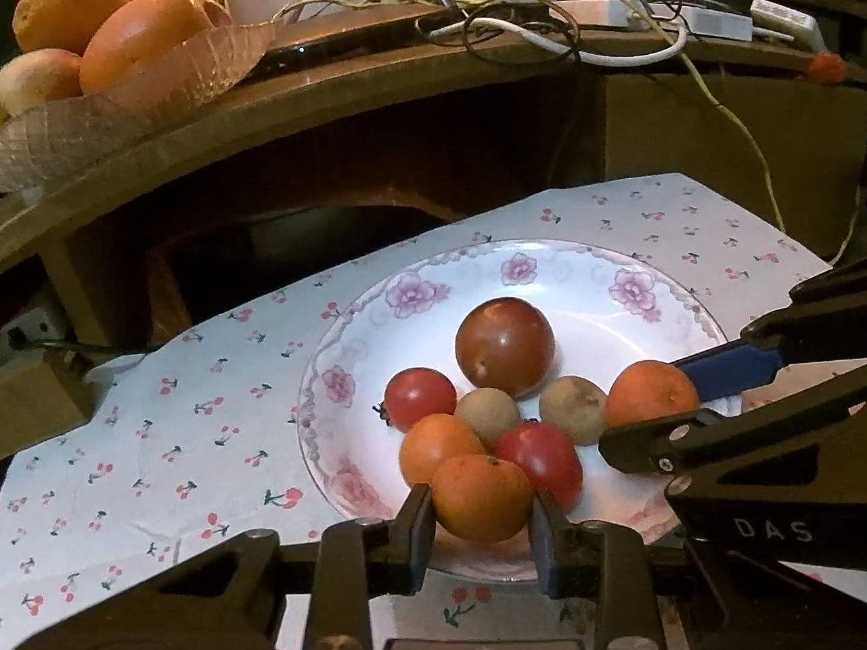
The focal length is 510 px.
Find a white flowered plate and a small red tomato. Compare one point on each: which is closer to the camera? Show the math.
White flowered plate: pixel (612, 311), depth ≈ 24.3 cm
Small red tomato: pixel (417, 393), depth ≈ 19.6 cm
Compare the depths: 19.6 < 24.3
Answer: small red tomato
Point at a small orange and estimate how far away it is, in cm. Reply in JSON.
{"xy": [650, 390], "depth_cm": 17.0}
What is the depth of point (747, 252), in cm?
29.4
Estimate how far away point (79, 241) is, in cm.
23.6
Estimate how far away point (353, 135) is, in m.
0.36
